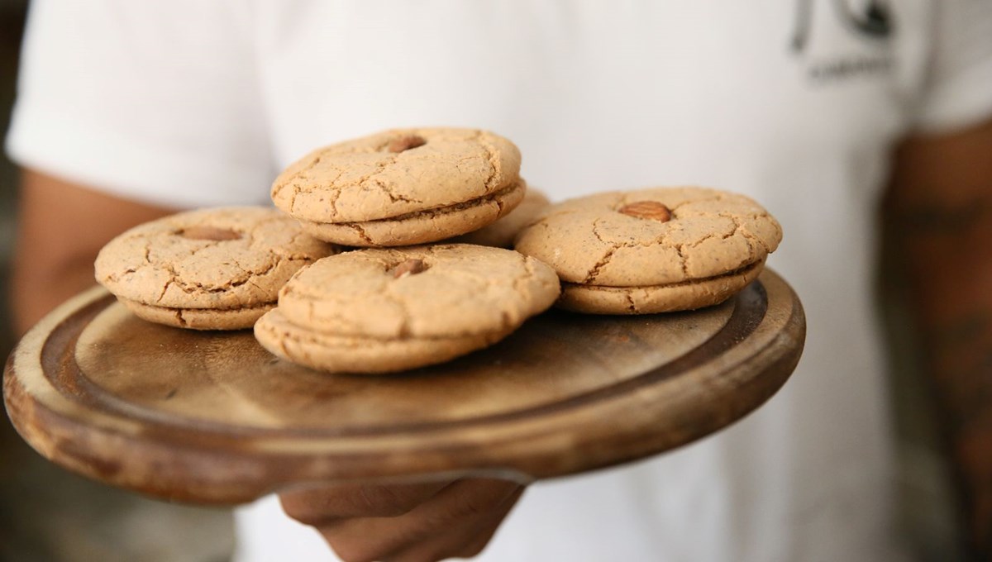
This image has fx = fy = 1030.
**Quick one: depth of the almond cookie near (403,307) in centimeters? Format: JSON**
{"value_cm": 26.5}

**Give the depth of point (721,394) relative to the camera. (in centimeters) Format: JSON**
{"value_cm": 25.6}

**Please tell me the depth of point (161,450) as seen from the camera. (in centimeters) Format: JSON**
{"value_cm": 24.5}

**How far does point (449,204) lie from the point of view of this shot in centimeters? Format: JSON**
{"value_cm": 29.2}

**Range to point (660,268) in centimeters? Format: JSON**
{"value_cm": 29.4}

